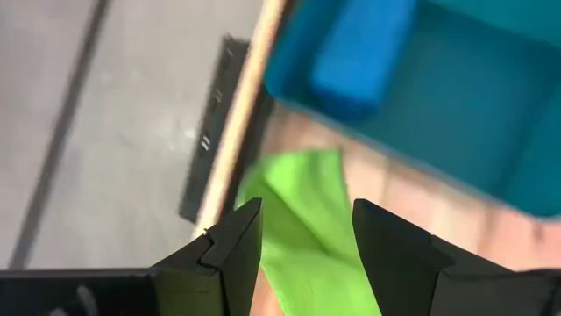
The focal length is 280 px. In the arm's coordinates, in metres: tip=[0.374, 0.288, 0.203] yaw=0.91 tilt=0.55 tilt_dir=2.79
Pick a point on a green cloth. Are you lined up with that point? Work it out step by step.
Green cloth: at (312, 268)
Going straight down, the gripper lands at: (326, 211)
Gap right in the picture ≈ -0.014 m
Gap up in the picture ≈ -0.051 m
Picture right, in the arm's axes = (cos(yaw), sin(yaw)) = (cos(0.91), sin(0.91)) = (0.614, 0.790)
Picture up, in the arm's axes = (-sin(yaw), cos(yaw)) = (-0.790, 0.614)
Move = gap right * picture right + gap up * picture up = -0.014 * (0.614, 0.790) + (-0.051) * (-0.790, 0.614) = (0.032, -0.042) m
Target = tip + move = (0.374, 0.288) + (0.032, -0.042) = (0.406, 0.246) m
Length of the move = sqrt(0.032^2 + (-0.042)^2) = 0.053 m
Lined up (within 0.02 m)? 0.053 >= 0.02, so no
